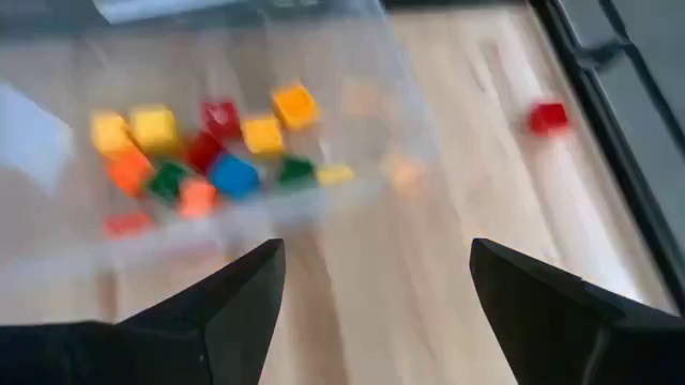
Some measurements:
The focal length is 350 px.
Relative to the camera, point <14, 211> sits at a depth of 29.9 centimetres.
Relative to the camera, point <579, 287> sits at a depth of 7.2 centimetres.
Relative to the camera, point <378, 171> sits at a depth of 34.9 centimetres.
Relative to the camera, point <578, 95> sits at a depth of 40.8 centimetres.
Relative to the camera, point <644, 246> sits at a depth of 35.3 centimetres.
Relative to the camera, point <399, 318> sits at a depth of 30.6 centimetres.
